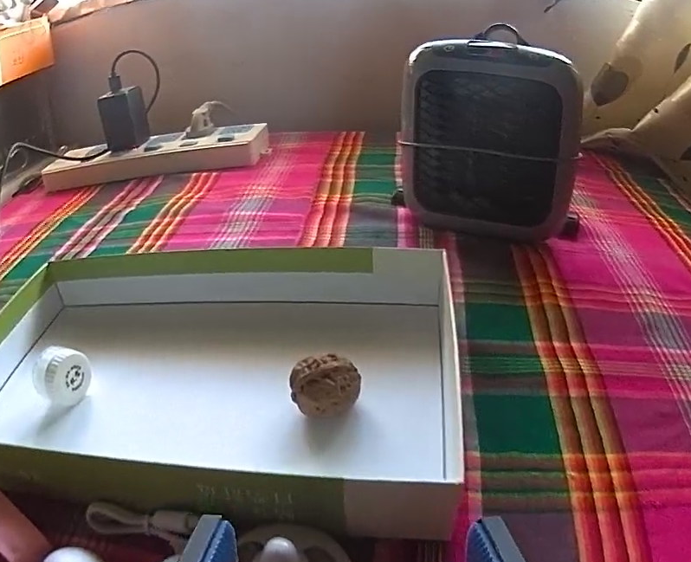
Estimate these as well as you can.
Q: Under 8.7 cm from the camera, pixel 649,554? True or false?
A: false
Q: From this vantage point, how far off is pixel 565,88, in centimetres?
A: about 29.2 cm
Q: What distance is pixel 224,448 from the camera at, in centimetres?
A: about 20.8 cm
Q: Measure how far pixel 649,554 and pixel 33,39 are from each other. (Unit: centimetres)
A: about 81.0 cm
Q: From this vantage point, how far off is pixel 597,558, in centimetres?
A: about 15.6 cm
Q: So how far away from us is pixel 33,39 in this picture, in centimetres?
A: about 58.1 cm
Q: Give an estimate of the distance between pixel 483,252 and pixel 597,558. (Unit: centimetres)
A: about 21.9 cm
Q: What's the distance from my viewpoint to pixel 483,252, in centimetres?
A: about 34.2 cm
